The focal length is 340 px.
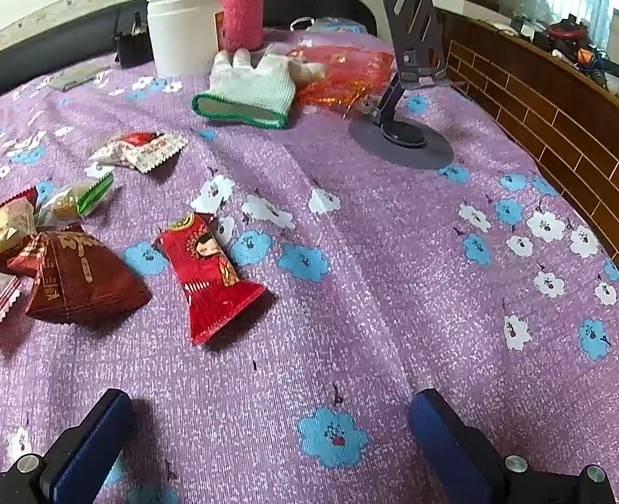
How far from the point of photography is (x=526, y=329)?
133 mm

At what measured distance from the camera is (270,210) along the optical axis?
6.38 inches

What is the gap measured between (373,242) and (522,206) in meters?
0.119

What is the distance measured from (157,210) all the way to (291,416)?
0.131 meters

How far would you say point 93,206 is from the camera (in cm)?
16.9

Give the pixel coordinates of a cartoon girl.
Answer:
(209, 277)

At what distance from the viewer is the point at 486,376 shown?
116mm

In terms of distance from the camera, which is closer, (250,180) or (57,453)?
(57,453)

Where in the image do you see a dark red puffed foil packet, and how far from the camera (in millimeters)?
(79,282), 110 millimeters

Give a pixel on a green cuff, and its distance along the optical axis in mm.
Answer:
[253, 86], 241 mm

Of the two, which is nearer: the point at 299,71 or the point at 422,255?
the point at 422,255

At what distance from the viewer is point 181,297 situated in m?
0.133

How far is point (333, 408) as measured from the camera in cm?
10.6

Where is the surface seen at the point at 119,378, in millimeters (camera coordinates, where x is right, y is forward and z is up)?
(-72, 105, -47)

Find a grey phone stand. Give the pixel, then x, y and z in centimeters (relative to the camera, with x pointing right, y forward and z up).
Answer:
[408,84], at (6.5, 18.9, 10.9)

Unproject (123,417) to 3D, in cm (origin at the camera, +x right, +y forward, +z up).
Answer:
(-6.1, 8.8, -5.4)

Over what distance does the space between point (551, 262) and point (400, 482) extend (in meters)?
0.155

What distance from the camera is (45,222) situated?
14.5 centimetres

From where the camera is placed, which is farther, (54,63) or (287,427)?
(54,63)

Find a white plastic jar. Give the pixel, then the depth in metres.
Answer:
(182, 32), 0.279 metres

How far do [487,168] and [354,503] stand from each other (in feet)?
0.750

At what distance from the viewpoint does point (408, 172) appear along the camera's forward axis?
8.27 inches

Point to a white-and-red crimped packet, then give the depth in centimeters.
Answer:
(141, 150), 18.2 centimeters
